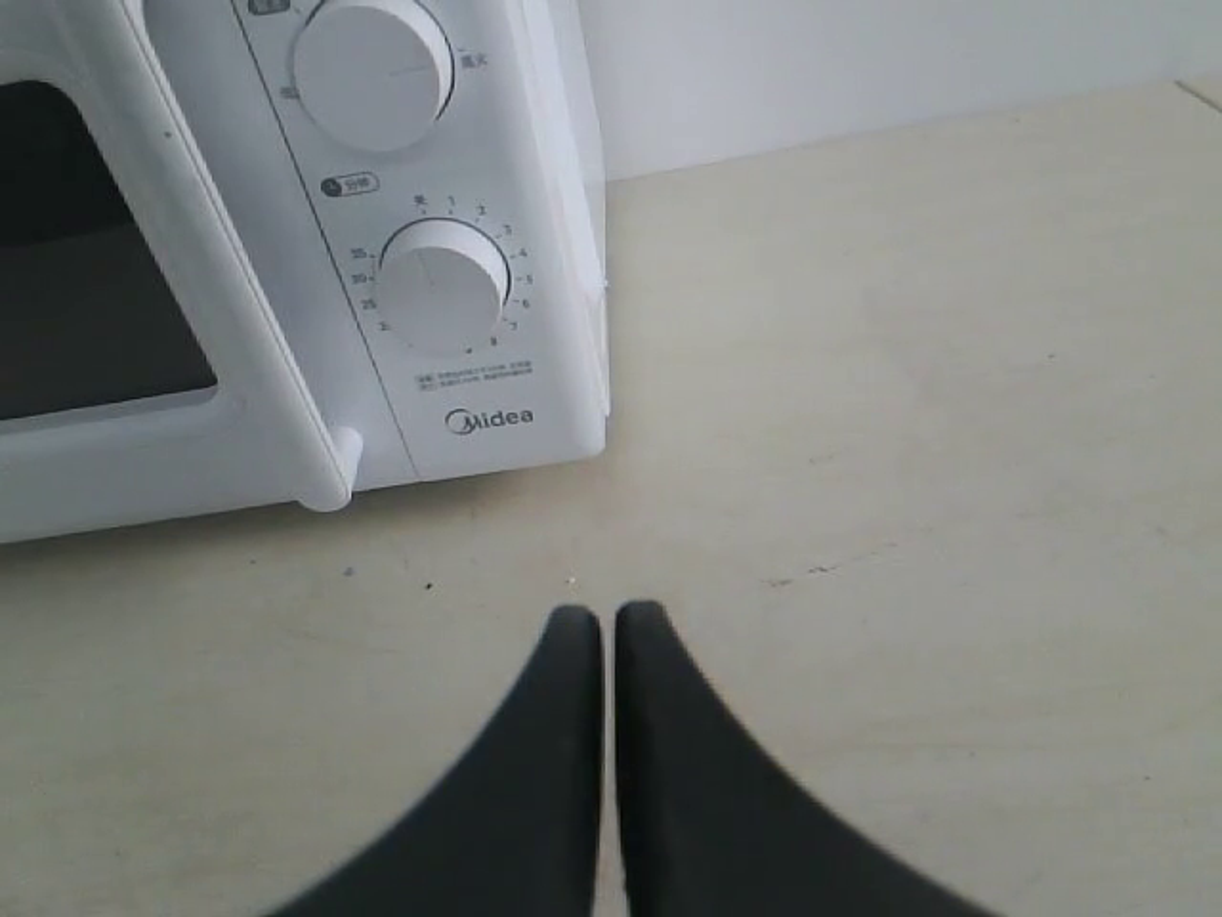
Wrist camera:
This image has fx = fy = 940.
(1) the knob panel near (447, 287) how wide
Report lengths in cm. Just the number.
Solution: 4.6
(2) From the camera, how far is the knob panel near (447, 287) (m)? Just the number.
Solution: 0.324
